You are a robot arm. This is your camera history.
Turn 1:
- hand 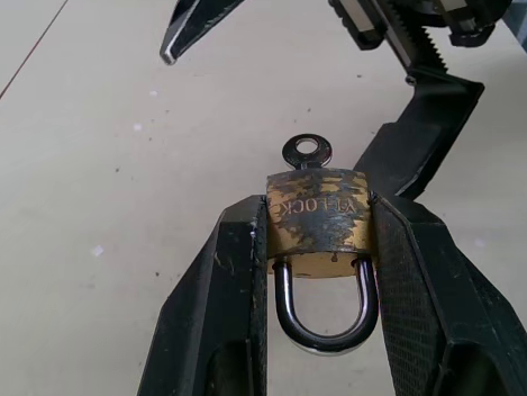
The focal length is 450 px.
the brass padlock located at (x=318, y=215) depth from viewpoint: 9.2 centimetres
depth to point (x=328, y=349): 8.5 centimetres
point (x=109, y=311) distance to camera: 19.9 centimetres
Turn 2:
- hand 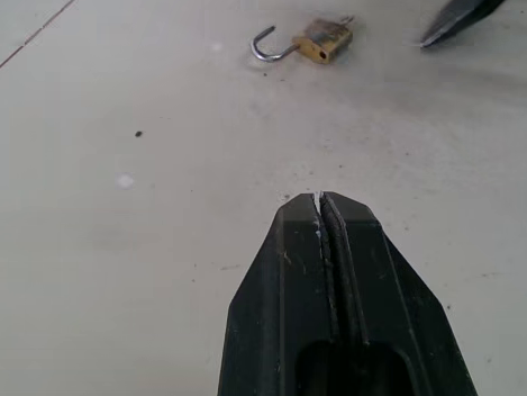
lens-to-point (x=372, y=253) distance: 7.0 centimetres
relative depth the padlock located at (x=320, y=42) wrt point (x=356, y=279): 16.0 centimetres
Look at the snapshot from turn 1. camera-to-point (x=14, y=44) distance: 34.6 centimetres
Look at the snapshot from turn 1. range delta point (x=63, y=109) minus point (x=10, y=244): 6.9 centimetres
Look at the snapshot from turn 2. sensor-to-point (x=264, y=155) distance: 19.4 centimetres
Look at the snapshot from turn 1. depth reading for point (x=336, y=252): 8.9 centimetres
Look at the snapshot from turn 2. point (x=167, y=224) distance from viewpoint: 17.5 centimetres
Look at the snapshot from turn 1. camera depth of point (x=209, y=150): 26.5 centimetres
